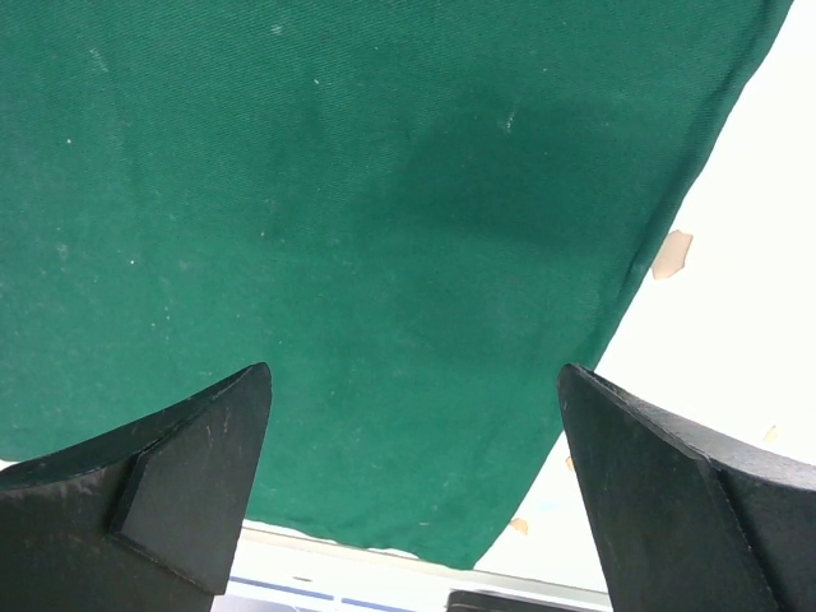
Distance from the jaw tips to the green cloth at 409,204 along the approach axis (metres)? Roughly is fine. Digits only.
0.06
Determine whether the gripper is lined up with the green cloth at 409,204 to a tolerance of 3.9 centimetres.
yes
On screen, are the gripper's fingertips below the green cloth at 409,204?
yes
